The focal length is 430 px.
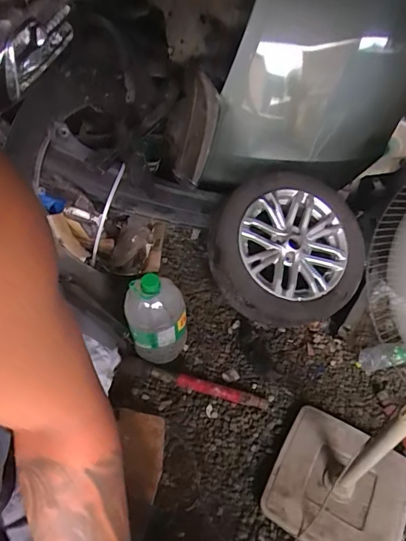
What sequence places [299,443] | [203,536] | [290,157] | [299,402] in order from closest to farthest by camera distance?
[203,536], [299,443], [299,402], [290,157]

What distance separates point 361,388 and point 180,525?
0.711 metres

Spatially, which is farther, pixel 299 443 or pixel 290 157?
pixel 290 157

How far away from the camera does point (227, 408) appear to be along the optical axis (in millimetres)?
1354

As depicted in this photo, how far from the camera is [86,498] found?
0.323 m

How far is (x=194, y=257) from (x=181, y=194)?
27.8 cm

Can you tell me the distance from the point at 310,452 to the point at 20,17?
1.572 meters

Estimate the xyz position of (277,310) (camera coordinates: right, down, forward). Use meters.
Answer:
(0.247, 0.131, 1.423)

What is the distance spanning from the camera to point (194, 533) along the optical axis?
3.819 ft

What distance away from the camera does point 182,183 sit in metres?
1.541

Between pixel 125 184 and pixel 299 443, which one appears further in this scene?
pixel 125 184

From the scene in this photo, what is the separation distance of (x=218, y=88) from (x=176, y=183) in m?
0.386

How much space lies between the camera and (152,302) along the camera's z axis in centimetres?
119.7

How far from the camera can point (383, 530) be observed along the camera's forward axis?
3.703 feet

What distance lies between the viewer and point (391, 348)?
141.3 centimetres

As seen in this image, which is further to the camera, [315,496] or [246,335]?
[246,335]

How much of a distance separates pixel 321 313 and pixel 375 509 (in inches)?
23.18

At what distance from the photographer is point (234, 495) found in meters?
1.221

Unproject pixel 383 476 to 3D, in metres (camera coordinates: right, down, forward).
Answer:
(0.504, 0.576, 1.207)

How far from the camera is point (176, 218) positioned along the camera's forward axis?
5.327 ft

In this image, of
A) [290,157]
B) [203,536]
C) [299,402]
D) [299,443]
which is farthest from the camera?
[290,157]

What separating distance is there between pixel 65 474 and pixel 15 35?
140.4 cm

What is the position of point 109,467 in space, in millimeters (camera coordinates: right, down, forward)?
(-74, 155, 341)
